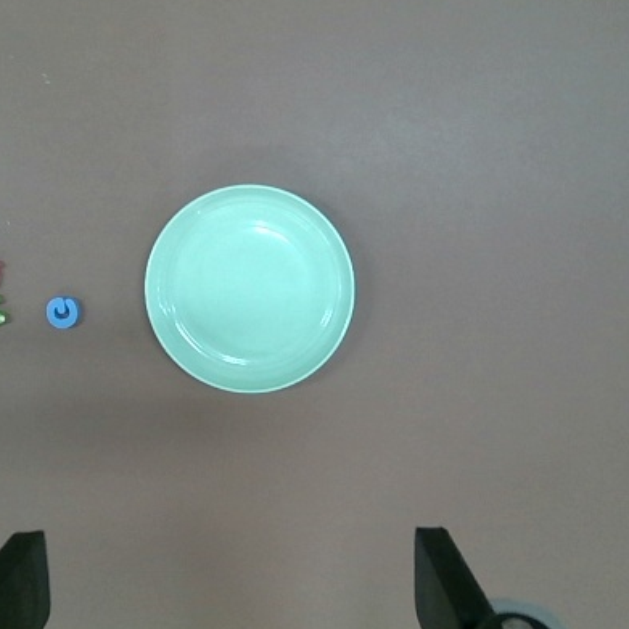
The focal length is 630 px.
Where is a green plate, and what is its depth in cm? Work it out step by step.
Position in the image: (251, 288)
Opposite edges: (176, 214), (324, 362)
Apparent span = sqrt((324 - 176)^2 + (362 - 214)^2) = 209 px
Actual span: about 19.7 cm
Distance = focal length * actual span / apparent span = 630 * 19.7 / 209 = 59.4 cm
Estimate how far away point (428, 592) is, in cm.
13.7
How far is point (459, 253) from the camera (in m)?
0.60
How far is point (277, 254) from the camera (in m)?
0.60
